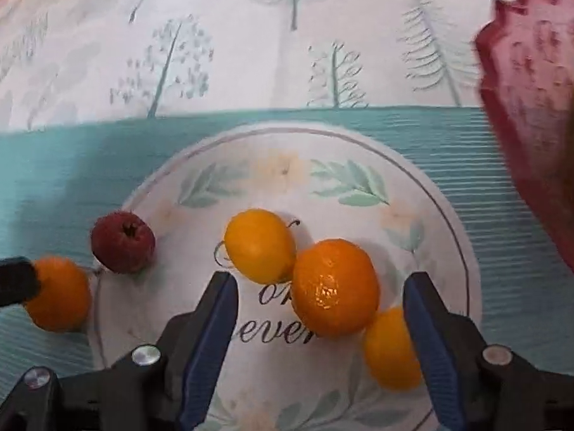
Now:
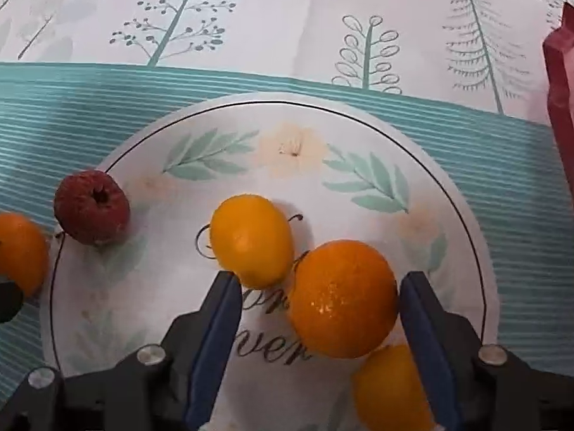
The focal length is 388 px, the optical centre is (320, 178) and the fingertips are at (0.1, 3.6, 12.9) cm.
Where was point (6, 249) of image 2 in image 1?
[52, 286]
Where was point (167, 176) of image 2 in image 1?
[182, 207]
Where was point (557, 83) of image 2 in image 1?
[489, 72]
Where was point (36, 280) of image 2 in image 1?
[82, 309]
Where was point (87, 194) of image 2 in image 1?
[118, 230]
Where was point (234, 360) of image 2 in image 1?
[256, 347]
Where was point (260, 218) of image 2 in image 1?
[264, 228]
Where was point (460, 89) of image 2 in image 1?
[420, 92]
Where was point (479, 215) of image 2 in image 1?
[450, 196]
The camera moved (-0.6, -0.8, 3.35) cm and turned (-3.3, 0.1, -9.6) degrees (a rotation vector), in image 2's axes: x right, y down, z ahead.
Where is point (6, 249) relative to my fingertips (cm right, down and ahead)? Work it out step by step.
Match in image 1: (52, 286)
Lens distortion: too large to triangulate
Depth: about 11.7 cm
Right of the camera: about -12.7 cm
Down from the camera: about 2.9 cm
From the fingertips = (right, down, depth) - fingertips = (-12.7, 2.9, 11.7) - (0.1, 3.6, 12.9) = (-12.8, -0.7, -1.2) cm
Between the fingers? no
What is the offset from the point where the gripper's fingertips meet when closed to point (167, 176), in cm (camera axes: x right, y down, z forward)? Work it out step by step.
Match in image 1: (182, 207)
Lens distortion: small
Corrected for the turn = (182, 207) rotated by (3.3, -0.1, 9.6) degrees = (180, 161)
Disparity in y = 161 - 176 = -15 px
Pixels from centre = 161 - 178 = -17 px
Depth = (focal length * move down - pixels from centre * move ahead) / disparity = (388 * (-0.8) - (-17) * 3.35) / (-15) = (-310.4 - (-56.95)) / (-15) = -253.45 / (-15) = 16.9 cm
Right of the camera: about -7.0 cm
Down from the camera: about -0.1 cm
From the fingertips = (right, down, depth) - fingertips = (-7.0, -0.1, 16.9) - (0.1, 3.6, 12.9) = (-7.1, -3.7, 4.0) cm
Between the fingers? no
